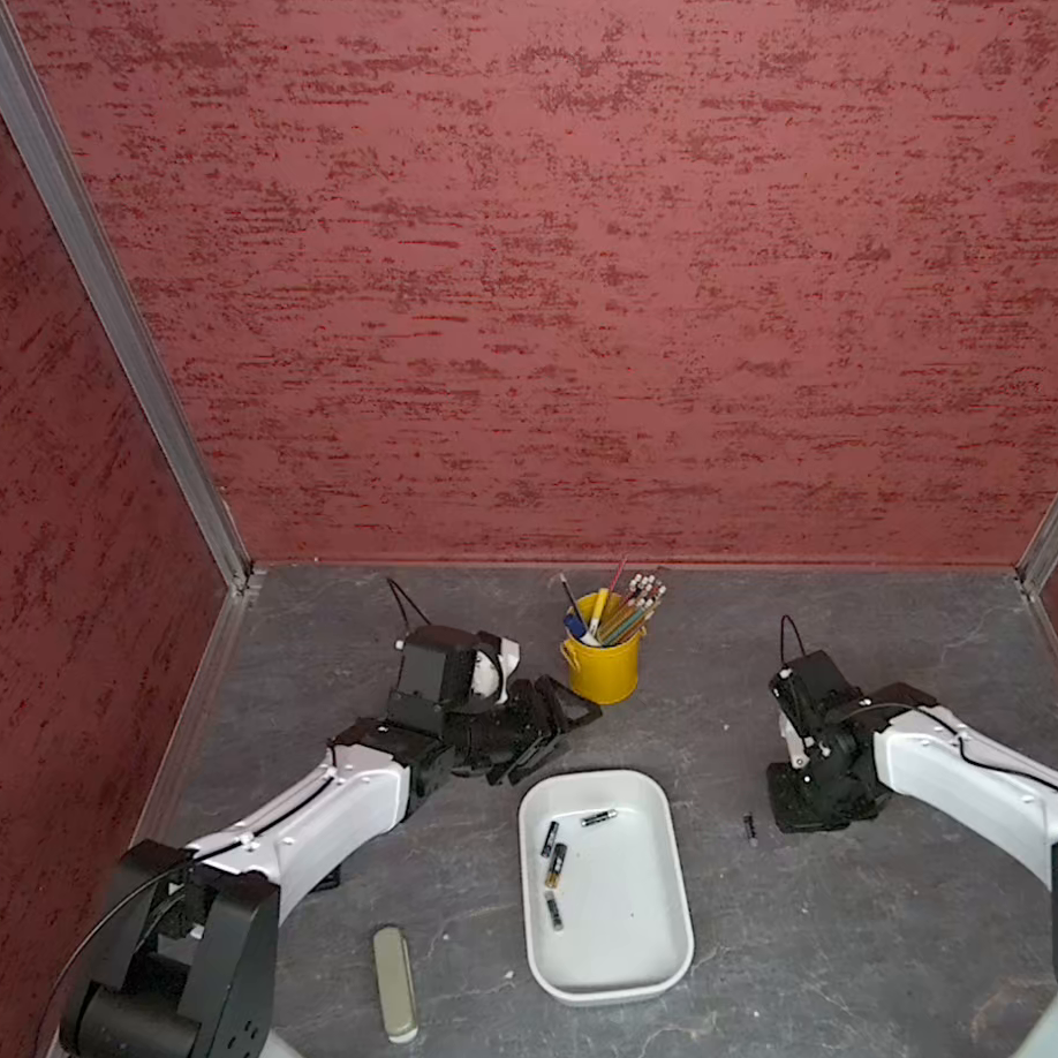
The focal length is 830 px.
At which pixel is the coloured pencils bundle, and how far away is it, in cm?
(620, 610), 98.5 cm
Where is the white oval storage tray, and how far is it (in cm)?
(599, 853), 94.4 cm
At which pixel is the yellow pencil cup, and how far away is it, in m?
(611, 672), 1.042 m
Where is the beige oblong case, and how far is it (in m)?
(401, 1011), 0.810 m
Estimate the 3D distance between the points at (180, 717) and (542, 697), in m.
0.612
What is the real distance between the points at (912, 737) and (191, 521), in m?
0.992
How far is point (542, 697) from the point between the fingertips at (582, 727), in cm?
9.4
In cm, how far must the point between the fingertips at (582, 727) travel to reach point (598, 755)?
17.4
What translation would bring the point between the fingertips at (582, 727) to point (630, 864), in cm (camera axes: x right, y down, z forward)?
5.3, 15.9, 5.8
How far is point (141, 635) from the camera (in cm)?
102.1
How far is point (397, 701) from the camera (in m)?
0.710
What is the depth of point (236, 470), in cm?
114.1
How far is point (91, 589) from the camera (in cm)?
92.9
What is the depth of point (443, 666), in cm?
70.1
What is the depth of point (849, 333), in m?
0.981
